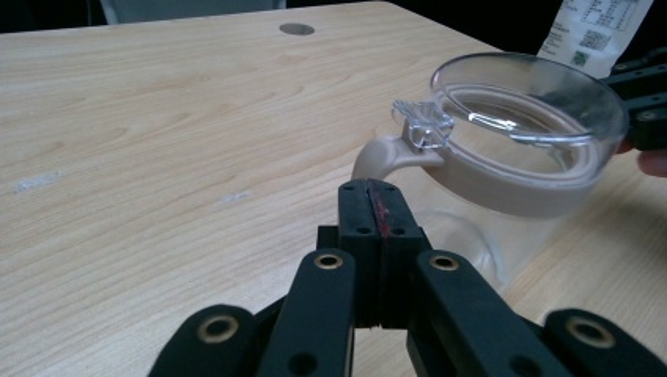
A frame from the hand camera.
How far off is the surface at column 250, row 203 from whoever took this picture (cm)? Round it. 23cm
Quick one: depth of the grey handle at column 386, row 157 (cm)? Round it. 12cm
Now determine: the surface at column 463, row 187 or the surface at column 362, row 351, which is farther from the camera? The surface at column 362, row 351
Camera-to-surface at column 52, row 318 range (cm)? Round it. 16cm
